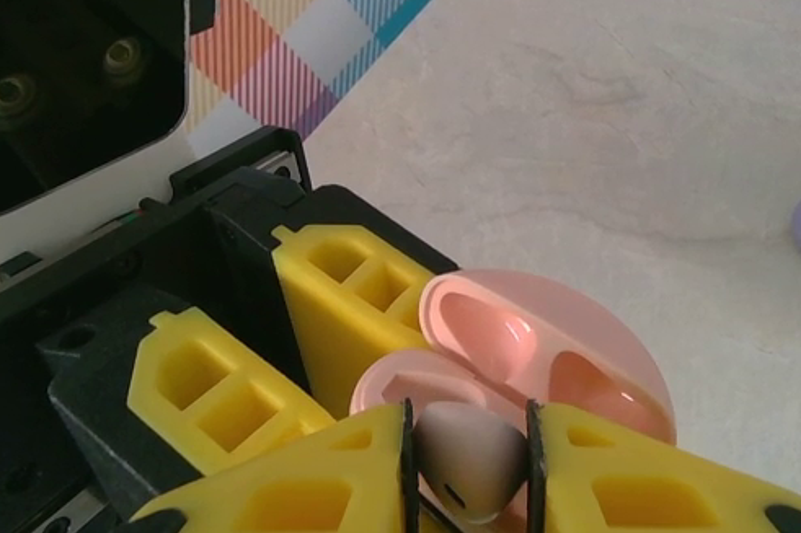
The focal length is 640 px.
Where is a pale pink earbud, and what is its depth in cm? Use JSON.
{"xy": [473, 457], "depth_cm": 8.2}
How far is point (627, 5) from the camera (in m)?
0.585
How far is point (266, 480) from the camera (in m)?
0.068
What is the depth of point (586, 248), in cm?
46.8
